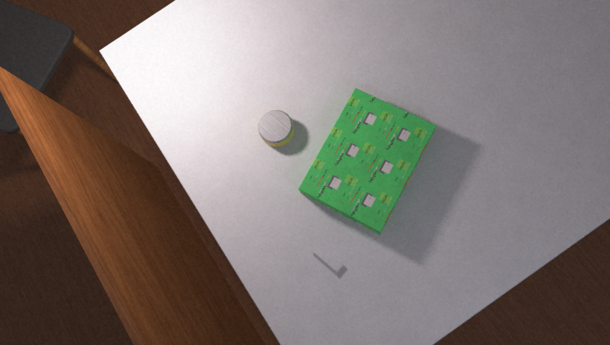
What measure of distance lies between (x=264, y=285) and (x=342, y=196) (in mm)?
271

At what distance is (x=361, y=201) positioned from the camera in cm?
110.9

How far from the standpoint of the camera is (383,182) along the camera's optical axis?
111.4cm

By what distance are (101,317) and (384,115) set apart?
147.7cm

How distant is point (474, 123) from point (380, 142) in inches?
9.23

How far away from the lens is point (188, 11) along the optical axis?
1346 mm

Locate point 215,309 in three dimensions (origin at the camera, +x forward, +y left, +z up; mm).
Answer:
(1582, 283, -433)

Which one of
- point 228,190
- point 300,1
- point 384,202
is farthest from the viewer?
point 300,1

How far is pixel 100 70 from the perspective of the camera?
7.444ft

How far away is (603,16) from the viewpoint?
3.936 feet

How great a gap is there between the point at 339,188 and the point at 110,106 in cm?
147.8

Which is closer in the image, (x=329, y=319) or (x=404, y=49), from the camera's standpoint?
(x=329, y=319)

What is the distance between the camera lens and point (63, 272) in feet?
6.74

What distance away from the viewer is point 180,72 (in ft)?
4.28

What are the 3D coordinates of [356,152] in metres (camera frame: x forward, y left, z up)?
(1.138, -0.117, 0.045)

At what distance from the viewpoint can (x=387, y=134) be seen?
114.0 cm

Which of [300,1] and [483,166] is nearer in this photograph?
[483,166]
